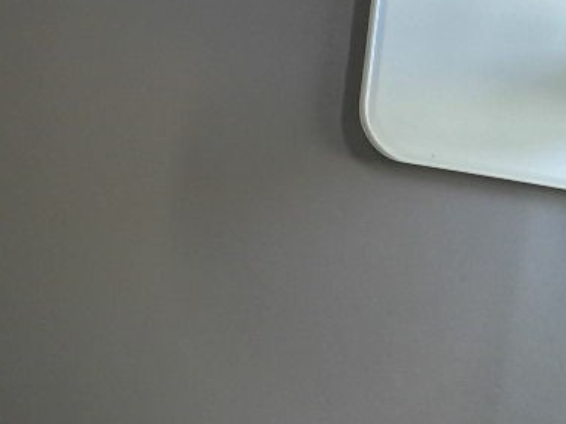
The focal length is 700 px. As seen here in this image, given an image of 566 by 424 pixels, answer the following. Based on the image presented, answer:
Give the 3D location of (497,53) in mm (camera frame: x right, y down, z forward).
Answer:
(148, -110, 500)

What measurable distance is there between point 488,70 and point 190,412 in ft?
0.996

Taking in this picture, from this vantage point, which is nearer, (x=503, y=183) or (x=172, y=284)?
(x=172, y=284)

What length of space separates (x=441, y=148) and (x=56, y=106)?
0.823ft

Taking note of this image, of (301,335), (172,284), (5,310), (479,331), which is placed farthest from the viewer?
(479,331)

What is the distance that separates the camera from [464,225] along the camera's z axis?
0.485m

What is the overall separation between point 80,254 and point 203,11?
0.539 ft

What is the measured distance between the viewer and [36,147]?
0.387 meters

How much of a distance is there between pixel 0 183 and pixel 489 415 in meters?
0.349

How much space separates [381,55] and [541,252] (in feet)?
0.589

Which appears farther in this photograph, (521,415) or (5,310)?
(521,415)

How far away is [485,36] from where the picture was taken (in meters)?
0.497

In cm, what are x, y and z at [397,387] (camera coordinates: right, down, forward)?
(7.4, 11.3, 46.1)

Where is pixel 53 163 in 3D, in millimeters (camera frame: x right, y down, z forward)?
(-130, -27, 390)

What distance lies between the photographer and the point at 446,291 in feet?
1.567

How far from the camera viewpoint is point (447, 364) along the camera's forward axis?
475 millimetres

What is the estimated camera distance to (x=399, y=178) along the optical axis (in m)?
0.470

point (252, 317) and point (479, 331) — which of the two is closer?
point (252, 317)

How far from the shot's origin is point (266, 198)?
43.5 centimetres

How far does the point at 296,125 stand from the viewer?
1.460 ft

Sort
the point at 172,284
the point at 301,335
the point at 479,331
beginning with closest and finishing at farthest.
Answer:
the point at 172,284
the point at 301,335
the point at 479,331

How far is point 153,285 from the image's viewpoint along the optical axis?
1.336 feet

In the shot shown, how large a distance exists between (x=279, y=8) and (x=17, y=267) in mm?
225
